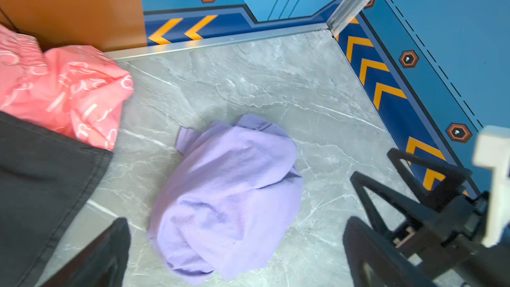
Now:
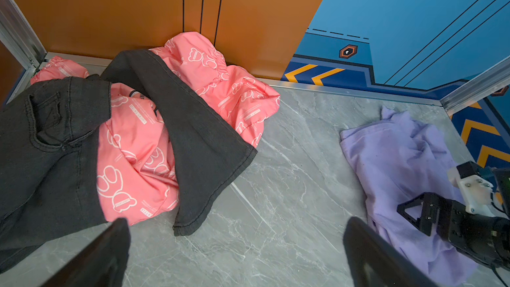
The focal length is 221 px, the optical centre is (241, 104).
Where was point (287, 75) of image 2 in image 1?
[152, 37]
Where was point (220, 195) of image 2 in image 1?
[72, 225]
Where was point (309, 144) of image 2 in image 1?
[188, 117]
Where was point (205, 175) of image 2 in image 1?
[32, 215]
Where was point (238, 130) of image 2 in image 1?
[81, 135]
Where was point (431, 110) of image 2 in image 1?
[317, 36]
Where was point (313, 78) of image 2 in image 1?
[187, 34]
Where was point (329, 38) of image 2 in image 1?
out of view
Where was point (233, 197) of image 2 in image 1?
[93, 217]
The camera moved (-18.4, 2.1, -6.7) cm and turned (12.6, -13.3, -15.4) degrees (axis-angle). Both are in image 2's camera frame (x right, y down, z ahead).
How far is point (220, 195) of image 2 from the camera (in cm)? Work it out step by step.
Match in image 1: (72, 225)
Lens distortion: small, but non-square pixels can throw off triangulation
Estimated depth: about 42.7 cm
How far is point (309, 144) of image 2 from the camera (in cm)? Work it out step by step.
Match in image 1: (188, 117)
Lens distortion: small
With the camera's turn undone = (188, 117) rotated by (-12.6, 13.3, 15.4) degrees = (231, 158)
Shift in x = 231 - 309 = -78 px
Pixels from centre = 231 - 241 = -10 px
Depth = (focal length * move right - pixels from centre * move ahead) / shift = (221 * (-18.4) - (-10) * (-6.7)) / (-78) = (-4066.4 - 67) / (-78) = -4133.4 / (-78) = 53.0 cm
